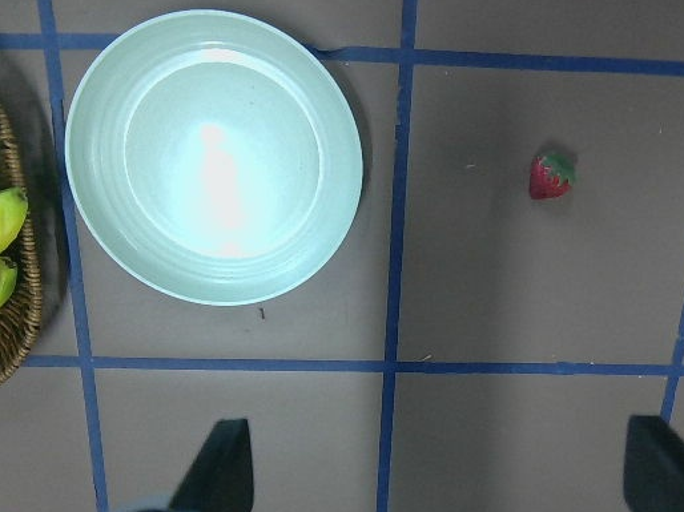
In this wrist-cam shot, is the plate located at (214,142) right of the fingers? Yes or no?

No.

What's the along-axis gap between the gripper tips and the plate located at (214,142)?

Roughly 0.290 meters ahead of the tips.

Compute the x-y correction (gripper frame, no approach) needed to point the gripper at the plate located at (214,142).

Shift 0.141 meters to the left and 0.075 meters up.

